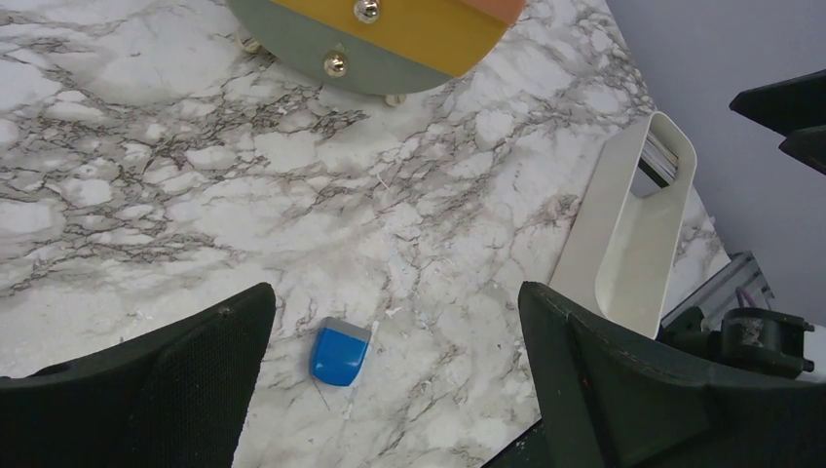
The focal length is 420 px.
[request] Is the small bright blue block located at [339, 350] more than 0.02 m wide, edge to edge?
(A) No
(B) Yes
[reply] B
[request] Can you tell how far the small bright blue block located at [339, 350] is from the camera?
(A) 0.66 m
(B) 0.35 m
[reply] B
